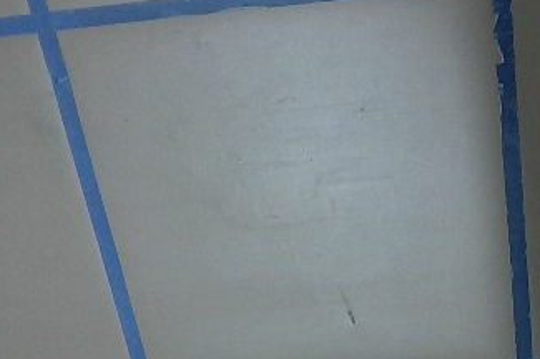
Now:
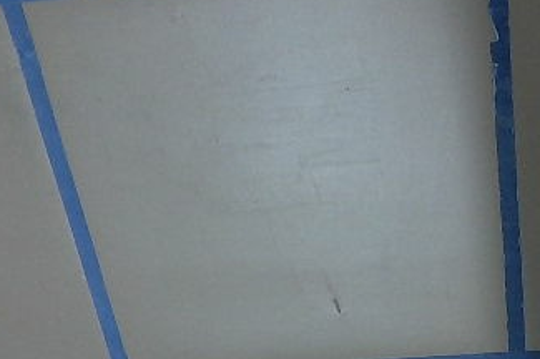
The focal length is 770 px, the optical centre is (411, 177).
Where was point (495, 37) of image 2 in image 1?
[501, 59]
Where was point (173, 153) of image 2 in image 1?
[197, 172]
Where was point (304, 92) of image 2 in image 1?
[321, 112]
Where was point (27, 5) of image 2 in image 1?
[61, 33]
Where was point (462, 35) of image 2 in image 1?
[470, 58]
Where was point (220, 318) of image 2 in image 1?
[239, 330]
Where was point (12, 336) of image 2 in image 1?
[39, 349]
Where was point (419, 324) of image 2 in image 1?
[431, 335]
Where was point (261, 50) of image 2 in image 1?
[281, 74]
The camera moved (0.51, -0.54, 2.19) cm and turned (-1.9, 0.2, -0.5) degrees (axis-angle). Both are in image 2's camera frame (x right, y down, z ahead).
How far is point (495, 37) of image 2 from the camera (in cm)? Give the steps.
Same point in image 1: (501, 59)
Lens distortion: small
Corrected for the turn = (501, 59) rotated by (1.9, -0.2, 0.5) degrees = (500, 34)
Disparity in x = 500 - 495 = 5 px, too small to triangulate
Estimated depth ≈ 37.9 cm
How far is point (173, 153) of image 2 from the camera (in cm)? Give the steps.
Same point in image 1: (197, 172)
Lens distortion: small
Corrected for the turn = (197, 172) rotated by (1.9, -0.2, 0.5) degrees = (194, 145)
Disparity in x = 194 - 173 = 21 px
Pixels from centre = 194 - 411 = -217 px
Depth = (focal length · move right - pixels from centre · move ahead) / disparity = (770 · 0.51 - (-217) · 2.19) / 21 = (392.7 - (-475.23)) / 21 = 867.93 / 21 = 41.3 cm
